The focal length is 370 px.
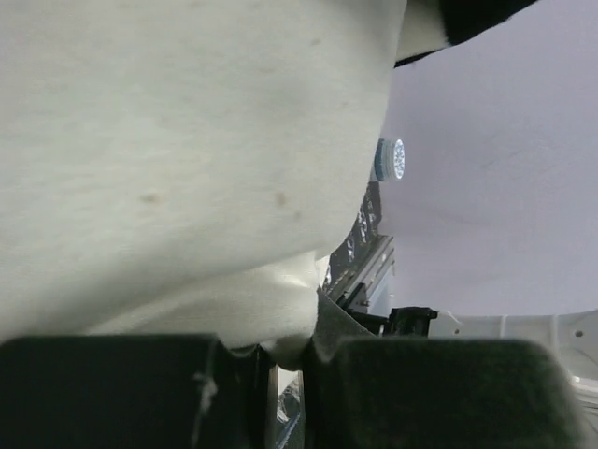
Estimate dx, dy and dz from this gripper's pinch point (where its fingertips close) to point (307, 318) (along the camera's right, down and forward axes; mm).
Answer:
(5, 3, -63)

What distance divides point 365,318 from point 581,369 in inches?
10.31

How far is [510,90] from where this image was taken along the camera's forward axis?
60.2 cm

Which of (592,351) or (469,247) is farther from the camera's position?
(469,247)

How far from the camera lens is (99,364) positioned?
32 millimetres

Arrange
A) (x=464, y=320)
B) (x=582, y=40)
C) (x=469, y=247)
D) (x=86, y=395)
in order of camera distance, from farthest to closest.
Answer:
(x=469, y=247) → (x=582, y=40) → (x=464, y=320) → (x=86, y=395)

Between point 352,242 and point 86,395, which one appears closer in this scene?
point 86,395

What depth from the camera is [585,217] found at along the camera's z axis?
60.7 cm

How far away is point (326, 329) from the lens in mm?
81

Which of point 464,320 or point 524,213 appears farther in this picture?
point 524,213

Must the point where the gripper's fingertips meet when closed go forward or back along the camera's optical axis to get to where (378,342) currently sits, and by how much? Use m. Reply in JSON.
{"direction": "back", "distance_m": 0.116}

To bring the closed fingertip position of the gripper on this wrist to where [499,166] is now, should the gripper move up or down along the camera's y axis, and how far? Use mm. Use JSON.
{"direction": "up", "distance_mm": 127}

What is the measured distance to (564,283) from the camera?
65.4cm

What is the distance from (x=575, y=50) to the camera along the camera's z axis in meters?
0.551

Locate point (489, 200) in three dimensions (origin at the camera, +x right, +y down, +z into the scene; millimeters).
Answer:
(363, -48, 671)

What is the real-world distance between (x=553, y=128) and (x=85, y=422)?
0.739 meters

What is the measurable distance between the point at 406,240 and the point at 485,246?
0.488ft

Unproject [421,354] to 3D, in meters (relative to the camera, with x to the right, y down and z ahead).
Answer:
(0.012, 0.011, 0.033)

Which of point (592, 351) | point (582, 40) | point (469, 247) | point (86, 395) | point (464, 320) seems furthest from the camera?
point (469, 247)

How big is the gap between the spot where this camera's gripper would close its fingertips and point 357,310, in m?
0.467

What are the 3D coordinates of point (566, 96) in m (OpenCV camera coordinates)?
(0.434, -0.206, 0.572)

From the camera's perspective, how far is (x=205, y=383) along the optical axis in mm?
34

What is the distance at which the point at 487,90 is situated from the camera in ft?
2.022

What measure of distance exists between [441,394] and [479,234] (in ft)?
2.470

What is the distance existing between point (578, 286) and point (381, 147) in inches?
17.89

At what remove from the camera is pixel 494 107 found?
61.9 cm

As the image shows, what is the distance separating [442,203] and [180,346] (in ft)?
2.434
